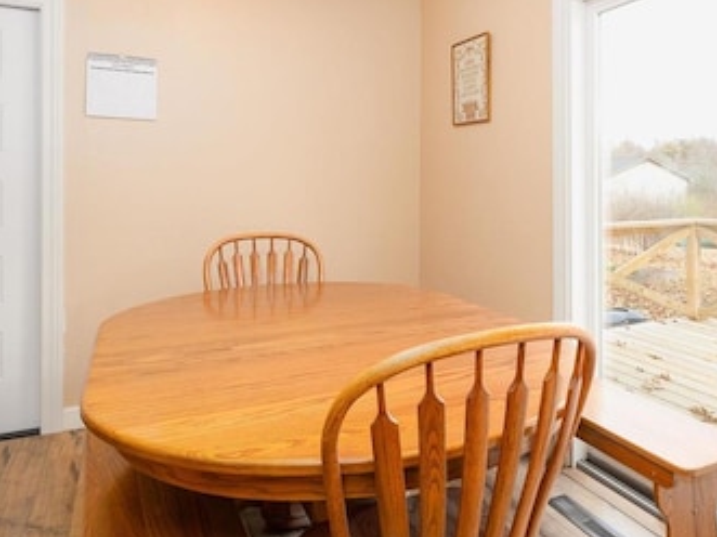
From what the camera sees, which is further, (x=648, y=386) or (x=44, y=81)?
(x=44, y=81)

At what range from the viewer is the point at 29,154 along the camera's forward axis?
115 inches

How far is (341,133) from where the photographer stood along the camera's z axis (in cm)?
337

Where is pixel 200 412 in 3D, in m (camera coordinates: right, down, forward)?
(-0.30, 0.27, 1.25)

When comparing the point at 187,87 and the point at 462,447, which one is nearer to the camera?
the point at 462,447

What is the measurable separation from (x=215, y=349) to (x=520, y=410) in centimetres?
97

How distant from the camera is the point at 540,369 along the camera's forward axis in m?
1.38

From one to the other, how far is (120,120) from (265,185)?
2.48 ft

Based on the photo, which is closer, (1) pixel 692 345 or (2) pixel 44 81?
(1) pixel 692 345

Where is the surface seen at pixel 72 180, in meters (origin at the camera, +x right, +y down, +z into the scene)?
(-1.31, -0.43, 2.94)

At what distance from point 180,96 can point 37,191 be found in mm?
775

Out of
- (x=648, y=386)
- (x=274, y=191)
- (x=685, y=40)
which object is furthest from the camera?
(x=274, y=191)

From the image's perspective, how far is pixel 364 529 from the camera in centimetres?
135

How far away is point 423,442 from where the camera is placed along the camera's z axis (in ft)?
3.04

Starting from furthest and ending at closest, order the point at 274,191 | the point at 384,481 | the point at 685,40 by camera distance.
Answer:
the point at 274,191 → the point at 685,40 → the point at 384,481

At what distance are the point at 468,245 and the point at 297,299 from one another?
44.1 inches

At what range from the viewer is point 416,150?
3.52 m

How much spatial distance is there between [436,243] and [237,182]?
1.15 meters

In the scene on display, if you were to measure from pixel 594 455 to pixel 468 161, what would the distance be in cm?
152

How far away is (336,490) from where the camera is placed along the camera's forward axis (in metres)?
0.95

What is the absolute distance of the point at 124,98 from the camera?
9.72ft

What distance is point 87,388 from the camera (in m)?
1.44

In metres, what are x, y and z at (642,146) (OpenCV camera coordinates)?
(1.09, -0.47, 2.07)
